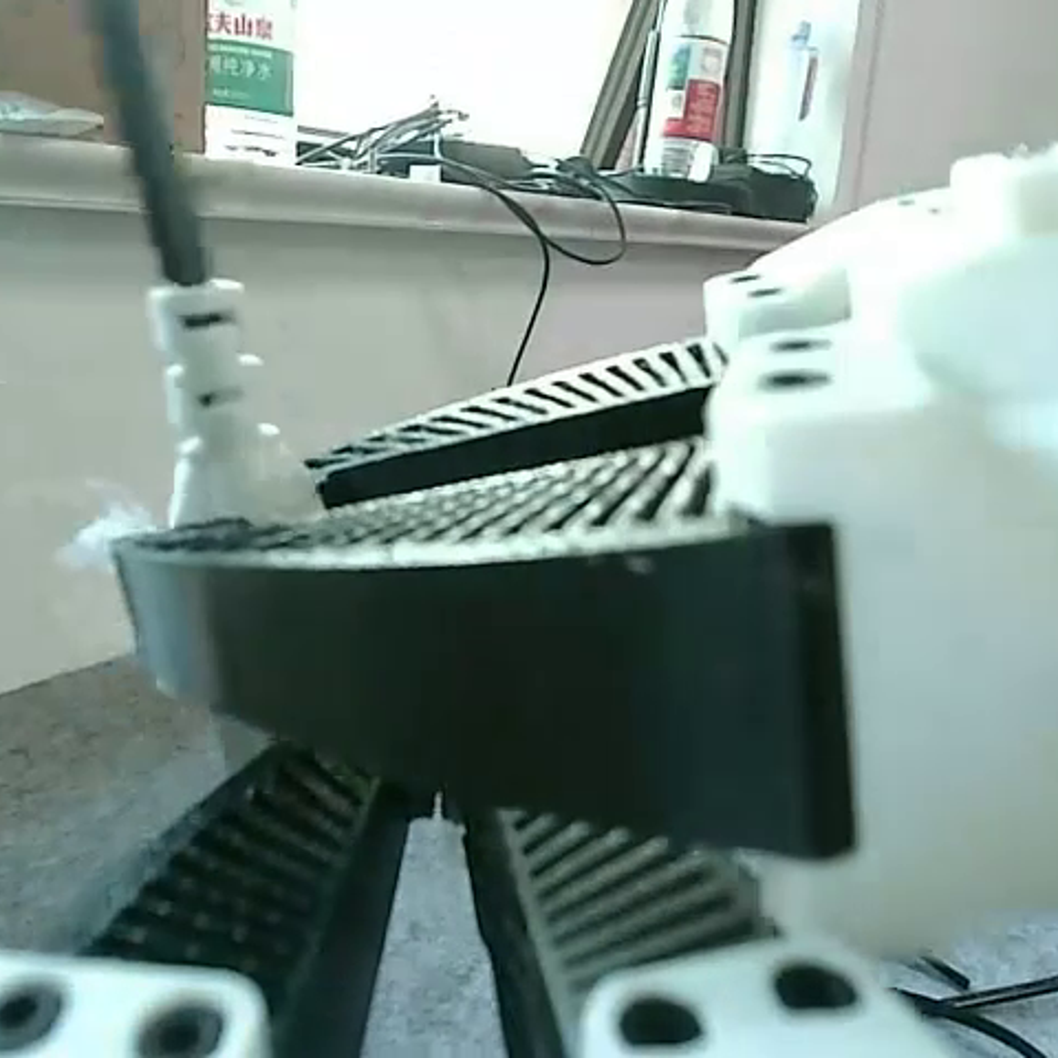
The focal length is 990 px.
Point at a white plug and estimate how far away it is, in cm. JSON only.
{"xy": [234, 472], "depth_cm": 10.8}
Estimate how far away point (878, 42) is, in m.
0.870
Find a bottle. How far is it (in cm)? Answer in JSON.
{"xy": [704, 76], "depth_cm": 73.4}
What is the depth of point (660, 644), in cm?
6.6
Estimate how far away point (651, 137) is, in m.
0.759
